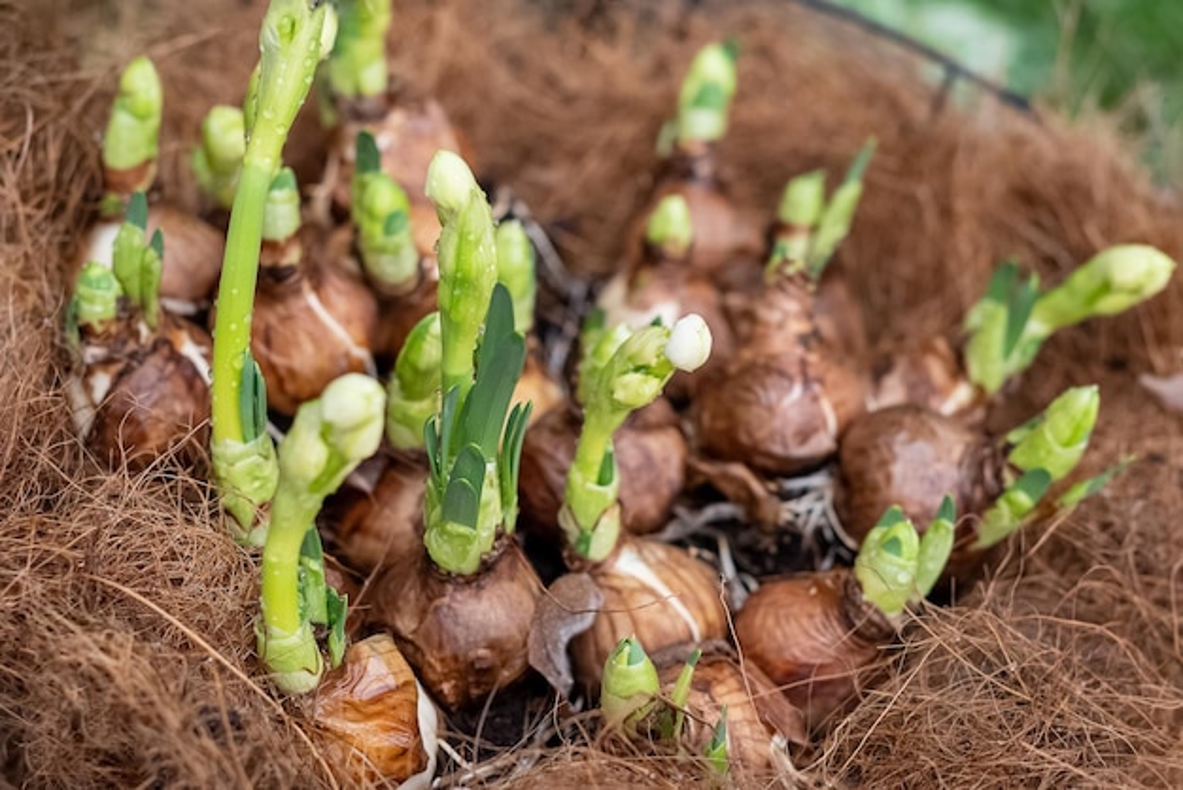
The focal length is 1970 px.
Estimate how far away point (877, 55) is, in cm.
78.9
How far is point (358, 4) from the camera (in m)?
0.602
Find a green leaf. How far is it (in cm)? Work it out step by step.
Location: (494, 377)
Edge pixels: (484, 456), (507, 290)
Size in pixels = √((507 - 484)² + (456 - 290)²) = 168 px
Actual size ≈ 4.1 cm
Distance from the camera = focal length · actual size / size in pixels = 1970 · 4.1 / 168 = 48.1 cm
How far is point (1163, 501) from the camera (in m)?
0.613
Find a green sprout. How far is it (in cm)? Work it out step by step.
Location: (469, 382)
Edge pixels: (462, 159), (473, 571)
Size in pixels = √((473 - 462)² + (571 - 159)²) = 412 px
Actual size ≈ 10.1 cm
Distance from the camera = focal length · actual size / size in pixels = 1970 · 10.1 / 412 = 48.3 cm
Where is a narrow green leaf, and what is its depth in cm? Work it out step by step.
Location: (465, 488)
Edge pixels: (458, 522), (471, 445)
Size in pixels = √((471 - 458)² + (522 - 445)²) = 78 px
Actual size ≈ 1.9 cm
Distance from the camera = focal length · actual size / size in pixels = 1970 · 1.9 / 78 = 48.0 cm
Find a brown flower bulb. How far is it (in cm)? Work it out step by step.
Location: (777, 388)
Edge pixels: (758, 469), (802, 282)
Size in pixels = √((802 - 758)² + (469 - 282)²) = 192 px
Actual size ≈ 5.9 cm
Distance from the camera = focal length · actual size / size in pixels = 1970 · 5.9 / 192 = 60.5 cm
